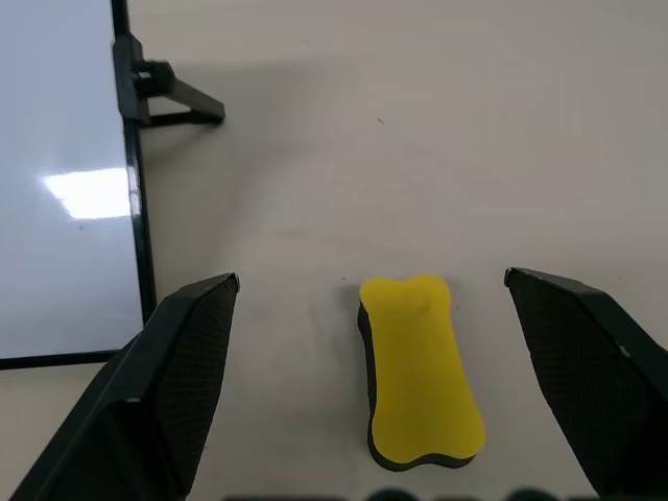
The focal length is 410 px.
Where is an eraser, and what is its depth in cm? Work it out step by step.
Location: (419, 366)
Edge pixels: (413, 276), (429, 462)
Apparent size = √((429 − 413)² + (462 − 276)²) = 187 px
Actual size ≈ 7.4 cm
Depth = focal length × actual size / apparent size = 410 × 7.4 / 187 = 16.2 cm
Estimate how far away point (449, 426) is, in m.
0.156
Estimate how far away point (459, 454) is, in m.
0.152
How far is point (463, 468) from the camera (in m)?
0.167
